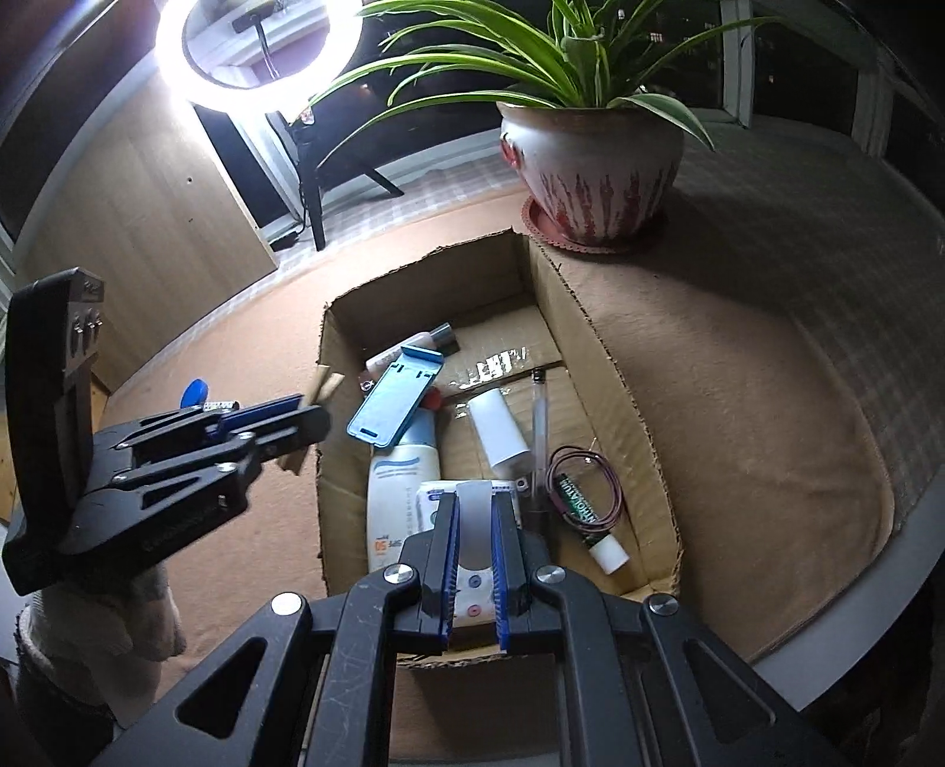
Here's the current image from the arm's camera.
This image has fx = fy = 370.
<question>After trading the spots of the lip balm and the sunscreen bottle at (401, 489), which way would the sunscreen bottle at (401, 489) have moved in the picture, left or right?</question>
<answer>Right.</answer>
<question>Does a push to the left in the image carry the sunscreen bottle at (401, 489) toward or away from the lip balm?</question>
<answer>Away from.</answer>
<question>In OpenGL-style texture coordinates with v = 0 at the bottom of the image, which has the greater v, the potted spider plant or the white block at (499, 430)?</question>
<answer>The potted spider plant.</answer>
